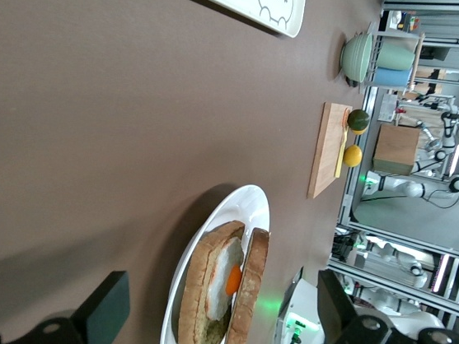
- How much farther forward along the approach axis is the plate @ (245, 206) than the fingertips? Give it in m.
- About 0.224 m, forward only.
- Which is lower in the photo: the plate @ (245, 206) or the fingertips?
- In the photo, the fingertips appear lower than the plate @ (245, 206).
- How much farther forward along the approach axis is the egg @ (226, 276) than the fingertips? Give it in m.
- About 0.168 m, forward only.
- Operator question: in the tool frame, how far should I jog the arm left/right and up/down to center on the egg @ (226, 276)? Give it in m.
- The gripper should go 0.009 m left and 0.081 m down.
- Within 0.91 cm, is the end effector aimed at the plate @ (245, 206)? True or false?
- False.
